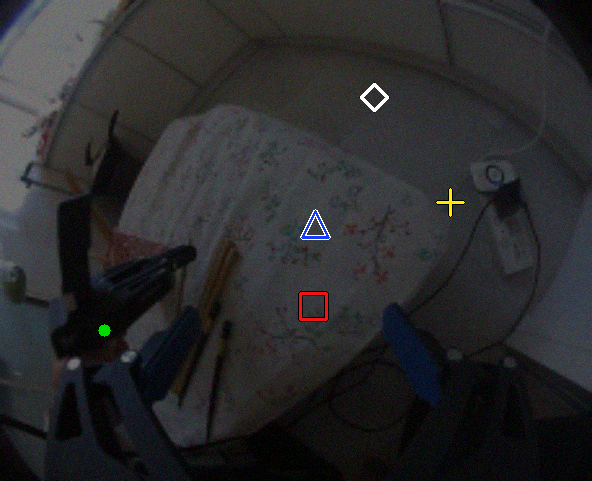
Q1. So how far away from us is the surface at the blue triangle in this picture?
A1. 19.7 cm

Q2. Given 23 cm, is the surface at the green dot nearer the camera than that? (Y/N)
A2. Y

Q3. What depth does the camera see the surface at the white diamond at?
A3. 49.7 cm

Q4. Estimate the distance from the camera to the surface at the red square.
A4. 18.1 cm

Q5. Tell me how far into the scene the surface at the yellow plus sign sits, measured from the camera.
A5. 35.9 cm

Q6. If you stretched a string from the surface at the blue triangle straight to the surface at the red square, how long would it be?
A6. 6.9 cm

